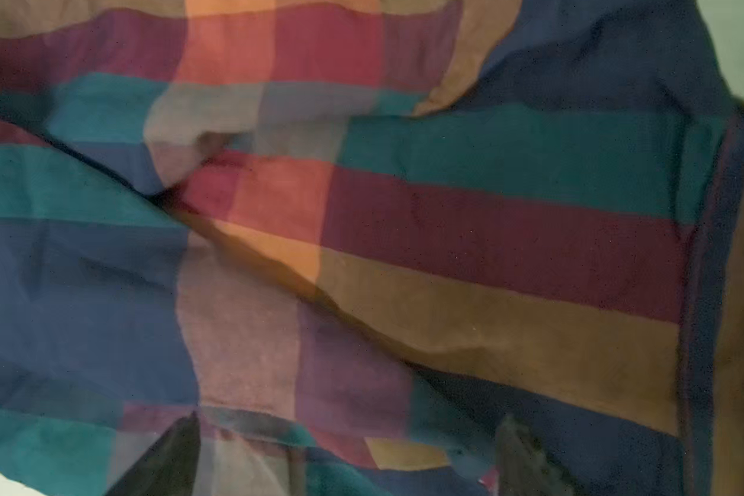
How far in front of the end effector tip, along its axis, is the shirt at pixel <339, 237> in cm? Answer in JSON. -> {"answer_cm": 8.9}
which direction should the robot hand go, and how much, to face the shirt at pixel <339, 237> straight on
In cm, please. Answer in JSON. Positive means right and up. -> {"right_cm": -0.1, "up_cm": 0.4}
